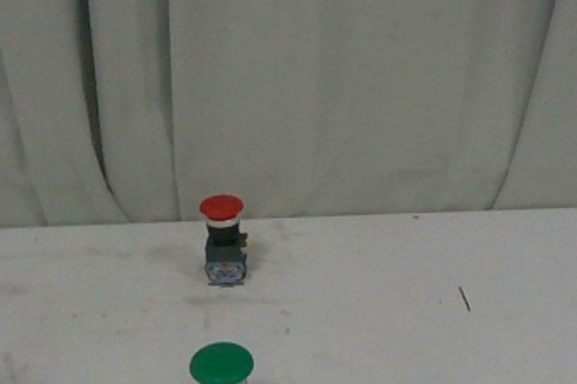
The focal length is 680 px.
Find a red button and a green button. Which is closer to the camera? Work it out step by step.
Red button: pixel (220, 207), depth ≈ 58.5 cm
Green button: pixel (220, 364), depth ≈ 40.2 cm
Comparison: 40.2 < 58.5
Closer to the camera: green button
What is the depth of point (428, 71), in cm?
62.1
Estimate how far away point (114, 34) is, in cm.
58.5
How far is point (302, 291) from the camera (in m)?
0.601
